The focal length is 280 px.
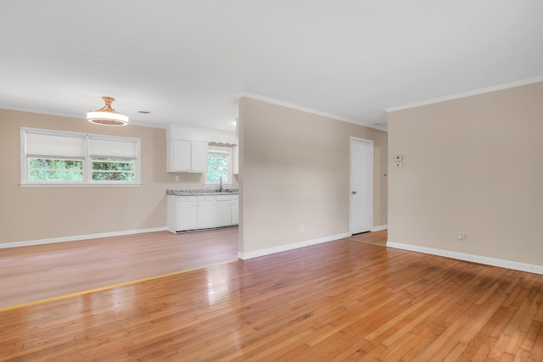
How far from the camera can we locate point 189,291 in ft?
9.89

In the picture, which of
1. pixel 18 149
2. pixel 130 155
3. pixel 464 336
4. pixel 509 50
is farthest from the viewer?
pixel 130 155

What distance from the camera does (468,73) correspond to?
3.40 metres

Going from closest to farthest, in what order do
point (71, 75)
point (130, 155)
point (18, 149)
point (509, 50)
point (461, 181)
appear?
point (509, 50) < point (71, 75) < point (461, 181) < point (18, 149) < point (130, 155)

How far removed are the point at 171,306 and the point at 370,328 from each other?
5.88 feet

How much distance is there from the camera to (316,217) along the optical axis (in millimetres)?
5254

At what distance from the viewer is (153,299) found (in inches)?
110

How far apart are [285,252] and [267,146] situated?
1.77 metres

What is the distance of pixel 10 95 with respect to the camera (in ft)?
14.1

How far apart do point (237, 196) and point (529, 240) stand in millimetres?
5534

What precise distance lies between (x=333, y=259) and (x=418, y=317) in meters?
1.78

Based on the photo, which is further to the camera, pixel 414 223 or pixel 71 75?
pixel 414 223

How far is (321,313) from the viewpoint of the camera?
2510 mm

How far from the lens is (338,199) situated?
563 centimetres

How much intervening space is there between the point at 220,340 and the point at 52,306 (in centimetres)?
180

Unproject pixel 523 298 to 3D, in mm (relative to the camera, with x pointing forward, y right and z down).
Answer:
(2793, 2522, 1182)

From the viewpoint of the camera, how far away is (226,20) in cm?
230

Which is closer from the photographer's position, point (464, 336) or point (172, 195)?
point (464, 336)

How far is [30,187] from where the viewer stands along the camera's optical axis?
5156 mm

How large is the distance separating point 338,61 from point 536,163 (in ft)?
9.55

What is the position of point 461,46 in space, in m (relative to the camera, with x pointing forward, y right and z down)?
(2.73, 1.86, -1.32)

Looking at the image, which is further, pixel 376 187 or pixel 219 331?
pixel 376 187

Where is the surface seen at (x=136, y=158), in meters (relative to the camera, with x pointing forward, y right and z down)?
(6.32, -3.07, -0.52)
